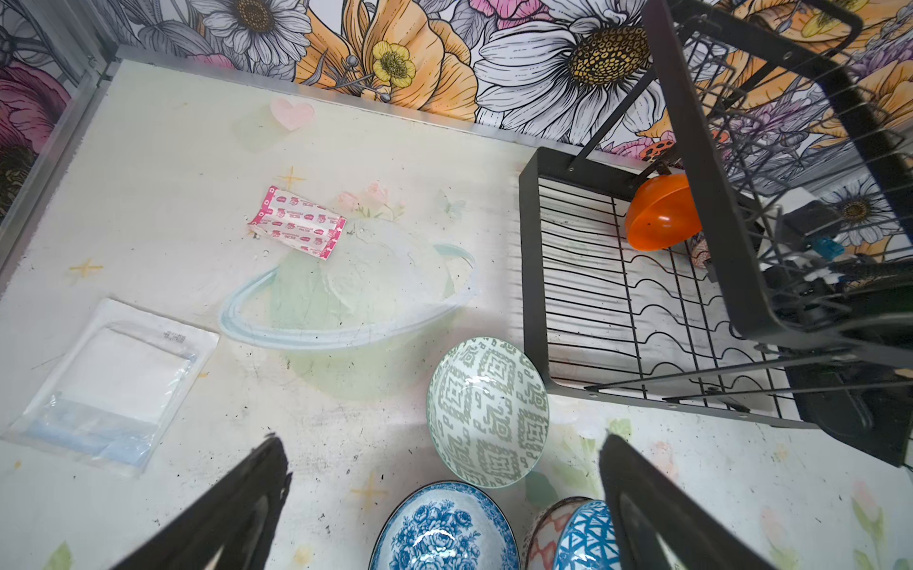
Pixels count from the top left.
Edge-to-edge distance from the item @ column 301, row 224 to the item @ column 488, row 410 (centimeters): 16.1 cm
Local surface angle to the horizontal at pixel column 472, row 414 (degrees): 1°
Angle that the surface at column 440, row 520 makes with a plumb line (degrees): 71°
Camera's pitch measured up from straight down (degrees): 27°
